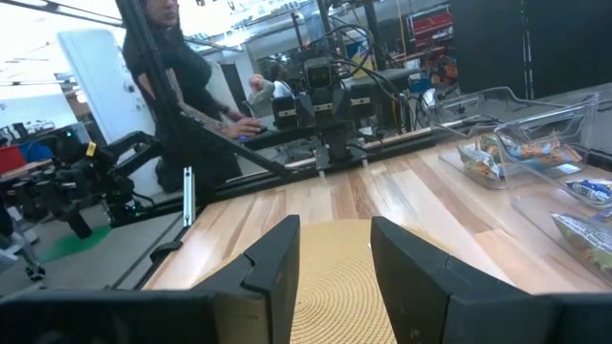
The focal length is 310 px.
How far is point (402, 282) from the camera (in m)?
0.080
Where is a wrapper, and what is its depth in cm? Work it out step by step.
Position in the image: (481, 166)
Edge pixels: (475, 174), (482, 151)
Apparent size = √((482 − 475)² + (174 − 151)²) = 24 px
True size ≈ 4.2 cm
Depth = focal length × true size ÷ apparent size = 310 × 4.2 ÷ 24 = 54.2 cm
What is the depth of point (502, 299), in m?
0.047
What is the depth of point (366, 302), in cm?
33.5
